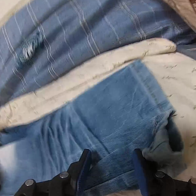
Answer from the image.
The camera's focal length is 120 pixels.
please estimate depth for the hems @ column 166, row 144 88mm.
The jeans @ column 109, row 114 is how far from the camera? 153mm.
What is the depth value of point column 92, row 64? 350mm.
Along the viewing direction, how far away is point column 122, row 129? 131mm.
